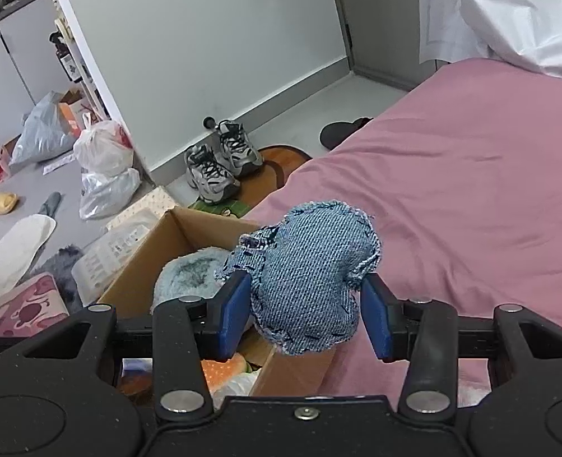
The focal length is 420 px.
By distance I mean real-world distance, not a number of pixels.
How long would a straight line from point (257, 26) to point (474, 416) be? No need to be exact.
Roughly 146 centimeters
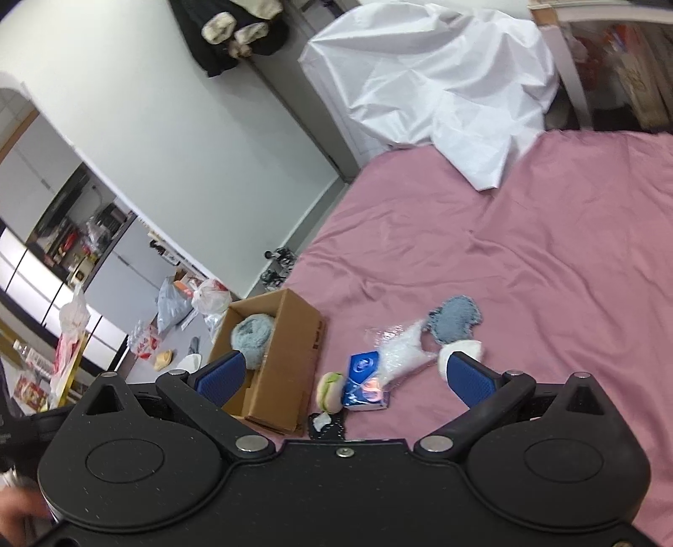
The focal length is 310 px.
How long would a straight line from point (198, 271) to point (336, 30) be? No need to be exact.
Roughly 139 centimeters
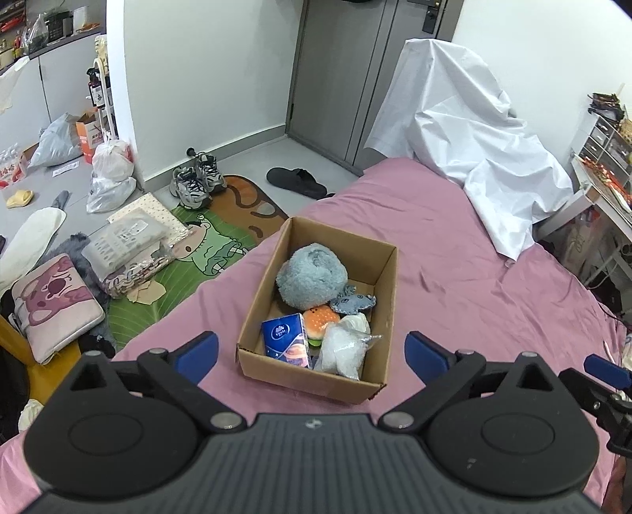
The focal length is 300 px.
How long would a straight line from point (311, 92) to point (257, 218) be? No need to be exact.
Roughly 81 centimeters
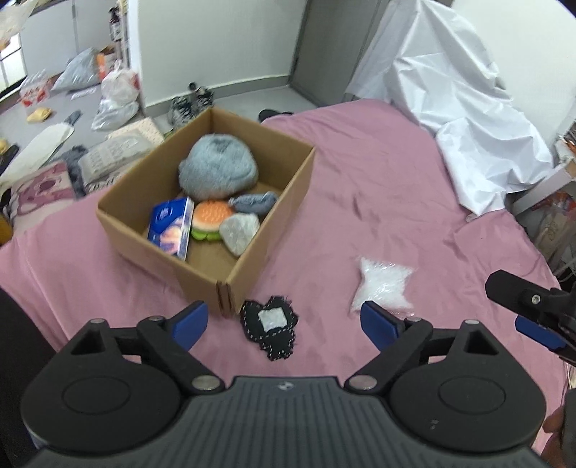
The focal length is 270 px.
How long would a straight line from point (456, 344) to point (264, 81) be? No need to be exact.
Roughly 167 centimeters
